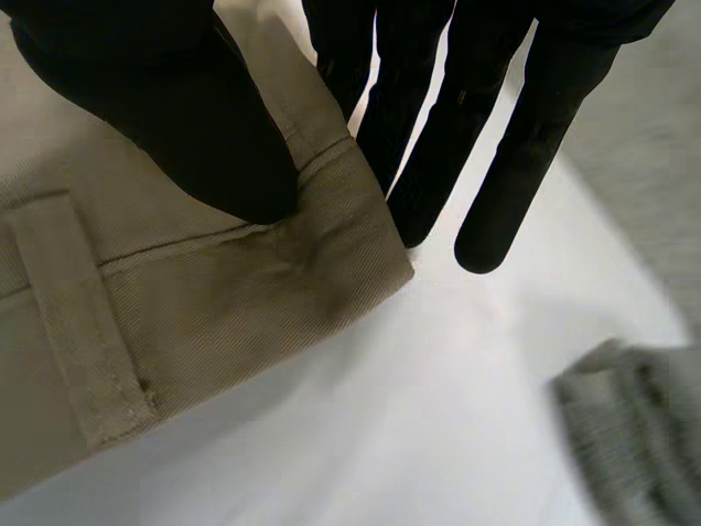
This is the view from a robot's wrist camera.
the spot at pixel (574, 154) depth estimate (centimeters) = 58.7
straight-line distance the spot at pixel (626, 324) to the spot at pixel (217, 447) (centimeters) = 44.3
nearer of the spot at pixel (348, 503) and the spot at pixel (626, 324) = spot at pixel (348, 503)
